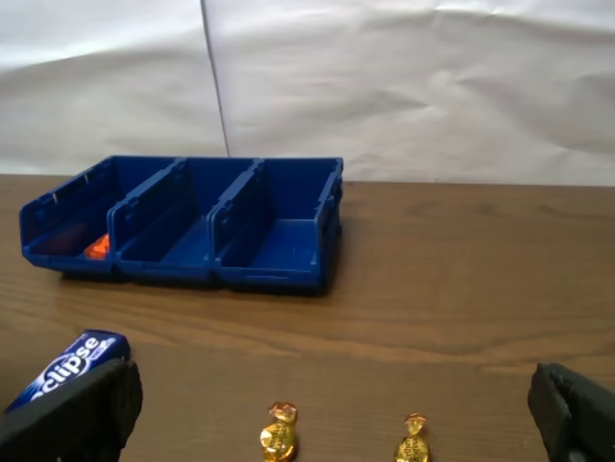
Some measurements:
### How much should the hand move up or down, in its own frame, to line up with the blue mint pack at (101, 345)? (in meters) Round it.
down 0.15 m

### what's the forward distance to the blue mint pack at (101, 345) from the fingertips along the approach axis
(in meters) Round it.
0.16 m

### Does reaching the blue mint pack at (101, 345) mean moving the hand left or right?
left

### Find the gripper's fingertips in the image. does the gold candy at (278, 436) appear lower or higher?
lower

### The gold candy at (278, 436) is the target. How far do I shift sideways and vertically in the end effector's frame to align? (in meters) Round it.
left 0.04 m, down 0.16 m

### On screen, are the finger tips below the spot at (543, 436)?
no

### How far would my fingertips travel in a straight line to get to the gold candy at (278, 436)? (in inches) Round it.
7 in

